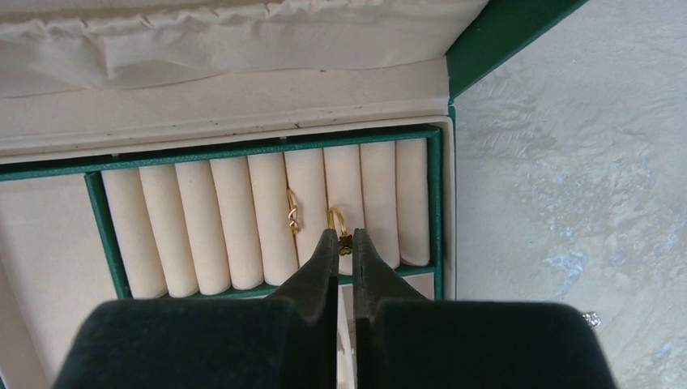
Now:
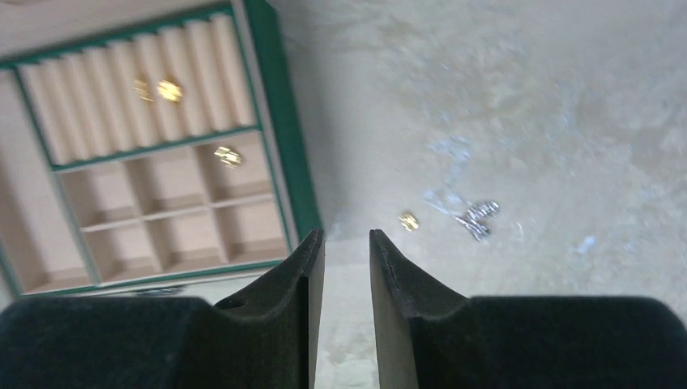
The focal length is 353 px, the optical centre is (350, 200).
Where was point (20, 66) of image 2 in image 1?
[100, 171]
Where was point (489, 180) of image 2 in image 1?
[594, 292]
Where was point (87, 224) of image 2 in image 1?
hidden
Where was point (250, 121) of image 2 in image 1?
[426, 261]
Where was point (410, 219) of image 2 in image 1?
hidden
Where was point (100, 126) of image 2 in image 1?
[211, 254]
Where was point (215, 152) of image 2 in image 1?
hidden
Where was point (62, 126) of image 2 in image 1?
[151, 251]
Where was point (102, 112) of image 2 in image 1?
[218, 237]
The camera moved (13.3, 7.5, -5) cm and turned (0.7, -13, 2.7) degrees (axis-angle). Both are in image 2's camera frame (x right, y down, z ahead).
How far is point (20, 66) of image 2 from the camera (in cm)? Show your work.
Match in image 1: (100, 171)
Lens distortion: small
Corrected for the turn = (100, 171) rotated by (-0.7, 13, -2.7) degrees = (204, 187)
Shift in x = 204 - 20 = 184 px
Pixels from centre = 204 - 350 = -146 px
Depth = (focal length · move right - pixels from centre · move ahead) / shift = (353 · 13.3 - (-146) · (-5)) / 184 = (4694.9 - 730) / 184 = 3964.9 / 184 = 21.5 cm
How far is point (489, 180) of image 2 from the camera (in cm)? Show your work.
Match in image 1: (594, 292)
Lens distortion: small
Corrected for the turn = (594, 292) rotated by (-0.7, 13, -2.7) degrees = (744, 301)
Shift in x = 744 - 489 = 255 px
Pixels from centre = 744 - 350 = 394 px
Depth = (focal length · move right - pixels from centre · move ahead) / shift = (353 · 13.3 - 394 · (-5)) / 255 = (4694.9 - (-1970)) / 255 = 6664.9 / 255 = 26.1 cm
